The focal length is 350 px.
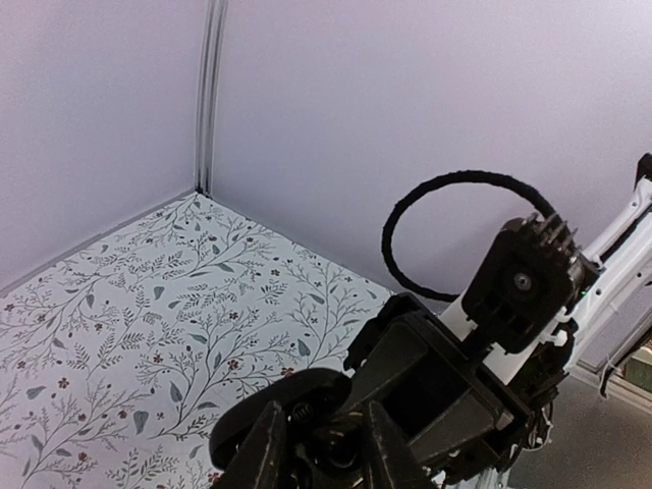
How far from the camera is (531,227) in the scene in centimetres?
10.5

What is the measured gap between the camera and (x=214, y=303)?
0.530 metres

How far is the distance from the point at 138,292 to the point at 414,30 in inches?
24.36

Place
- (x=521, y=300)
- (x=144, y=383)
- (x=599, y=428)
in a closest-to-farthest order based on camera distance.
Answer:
(x=521, y=300), (x=144, y=383), (x=599, y=428)

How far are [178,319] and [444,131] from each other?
51.7 cm

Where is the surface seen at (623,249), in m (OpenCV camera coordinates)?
(0.269, 0.008, 0.231)

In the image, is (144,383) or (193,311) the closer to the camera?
(144,383)

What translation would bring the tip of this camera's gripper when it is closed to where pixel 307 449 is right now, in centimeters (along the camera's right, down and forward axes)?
(-0.5, 1.4, 0.3)

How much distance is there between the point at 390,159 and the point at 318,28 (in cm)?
27.7

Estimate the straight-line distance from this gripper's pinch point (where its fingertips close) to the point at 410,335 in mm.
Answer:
71

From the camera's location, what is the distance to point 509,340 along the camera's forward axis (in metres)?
0.119

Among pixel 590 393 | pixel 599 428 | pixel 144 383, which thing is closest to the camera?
pixel 144 383

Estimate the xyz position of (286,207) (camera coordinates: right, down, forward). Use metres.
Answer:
(-0.080, -0.072, 0.758)

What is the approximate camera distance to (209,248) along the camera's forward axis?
0.637 m

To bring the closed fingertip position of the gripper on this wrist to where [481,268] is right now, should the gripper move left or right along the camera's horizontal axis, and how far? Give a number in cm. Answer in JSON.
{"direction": "right", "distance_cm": 6.0}

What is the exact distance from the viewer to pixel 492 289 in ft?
0.396

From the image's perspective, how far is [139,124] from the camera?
0.597 metres

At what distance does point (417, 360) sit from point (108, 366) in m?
0.431

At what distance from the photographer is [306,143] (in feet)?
2.188

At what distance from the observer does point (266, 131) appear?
2.299 ft

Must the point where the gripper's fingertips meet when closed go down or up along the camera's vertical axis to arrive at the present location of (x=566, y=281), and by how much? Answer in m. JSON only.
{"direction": "up", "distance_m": 0.038}

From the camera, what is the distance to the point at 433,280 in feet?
2.176

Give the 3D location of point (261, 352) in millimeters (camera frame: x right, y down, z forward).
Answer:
(-88, 161, 474)

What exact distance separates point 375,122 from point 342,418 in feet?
1.817

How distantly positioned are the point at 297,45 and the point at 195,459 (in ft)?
2.219

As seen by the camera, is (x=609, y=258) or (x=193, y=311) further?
(x=193, y=311)
